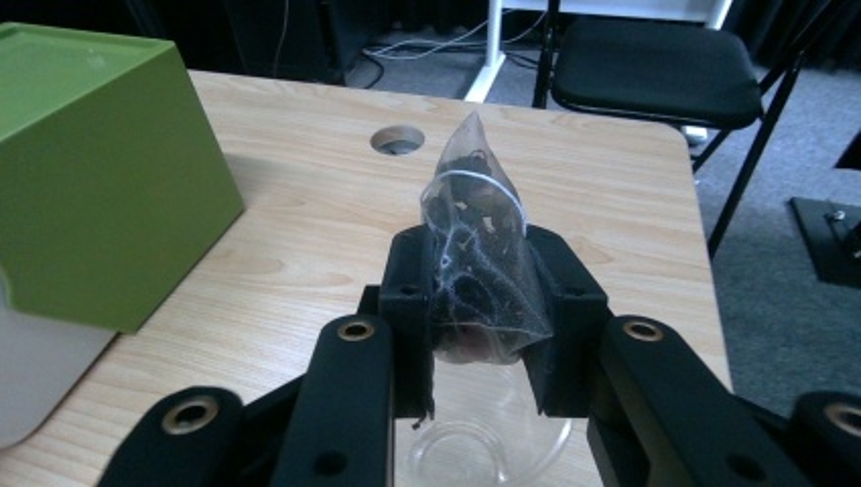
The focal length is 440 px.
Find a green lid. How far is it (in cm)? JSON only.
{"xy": [92, 173], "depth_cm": 22.0}
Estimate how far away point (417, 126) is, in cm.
41.9
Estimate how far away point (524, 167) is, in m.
0.366
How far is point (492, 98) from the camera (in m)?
1.639
